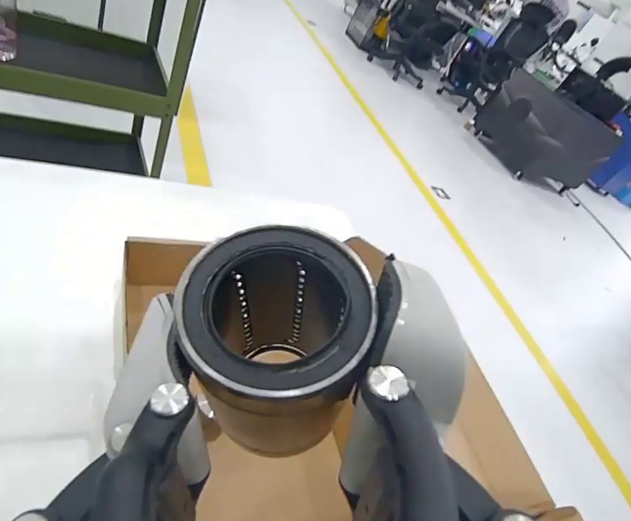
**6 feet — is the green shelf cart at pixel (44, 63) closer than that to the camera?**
Yes.

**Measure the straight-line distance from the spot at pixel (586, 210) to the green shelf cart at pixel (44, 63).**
12.2 feet.

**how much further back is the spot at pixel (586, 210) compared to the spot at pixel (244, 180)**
5.4 feet.

